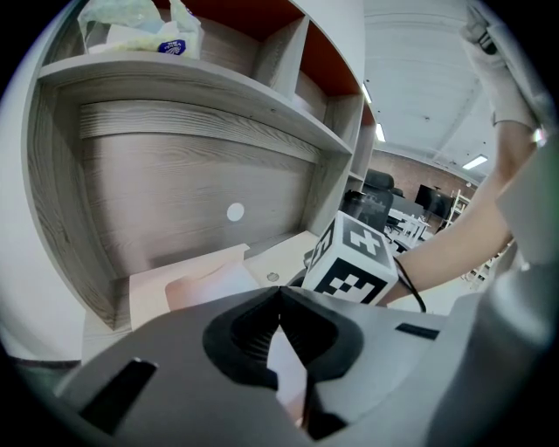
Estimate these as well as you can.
Which one is more in the foreground, the spot at pixel x=248, y=236 or the folder seen at x=183, y=279?
Answer: the folder seen at x=183, y=279
Which of the spot at pixel x=392, y=150 and the spot at pixel x=196, y=135 is the camera farther from?
Answer: the spot at pixel x=392, y=150
Work out how far the spot at pixel x=272, y=123 is from the camera's viewpoint.
Answer: around 246 millimetres
Work out how far the spot at pixel x=307, y=150 is from the camera's viewpoint.
Answer: around 391 millimetres
i need the depth for the spot at pixel x=355, y=269
Answer: around 86 millimetres
